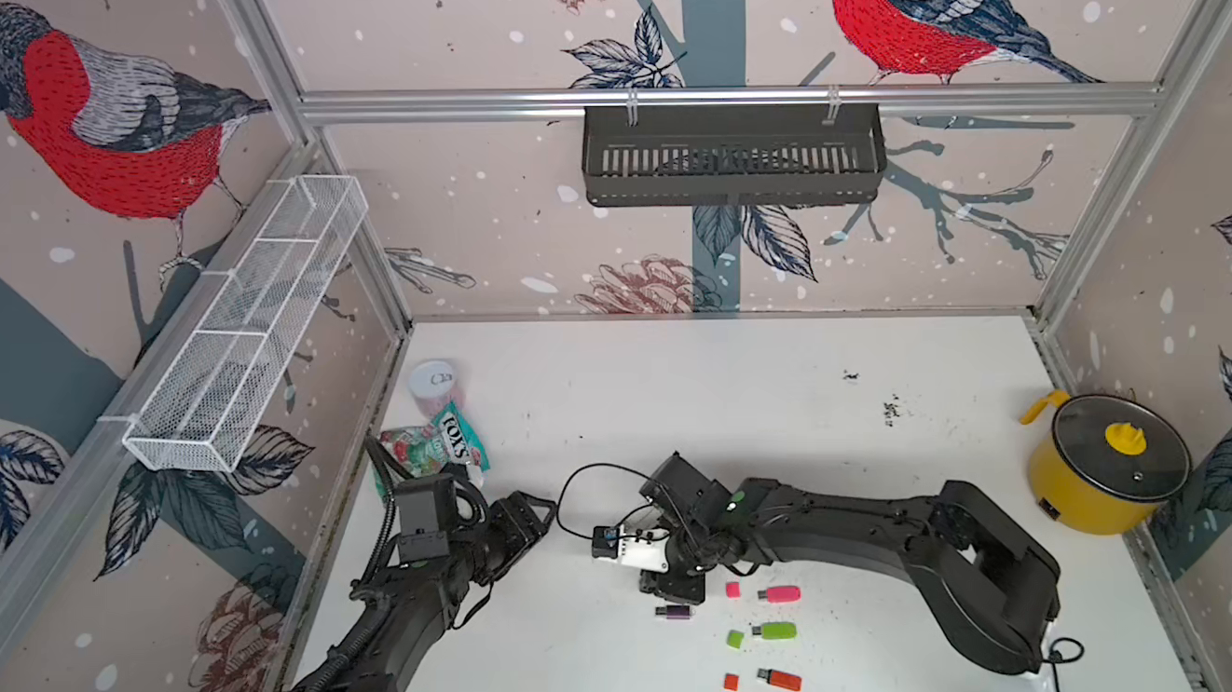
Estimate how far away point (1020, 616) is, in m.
0.512
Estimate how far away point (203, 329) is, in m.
0.738
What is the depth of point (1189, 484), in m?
0.870
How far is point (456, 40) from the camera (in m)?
0.912
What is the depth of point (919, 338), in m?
1.246
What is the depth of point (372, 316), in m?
1.208
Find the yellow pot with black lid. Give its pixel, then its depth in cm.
(1103, 464), 92.5 cm
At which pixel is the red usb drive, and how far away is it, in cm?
(767, 674), 83.3 cm
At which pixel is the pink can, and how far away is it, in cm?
(435, 386), 107.5 cm
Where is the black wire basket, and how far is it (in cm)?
(706, 154), 108.1 cm
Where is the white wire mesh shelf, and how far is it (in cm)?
(243, 320), 80.0 cm
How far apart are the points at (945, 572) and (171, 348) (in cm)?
77.6
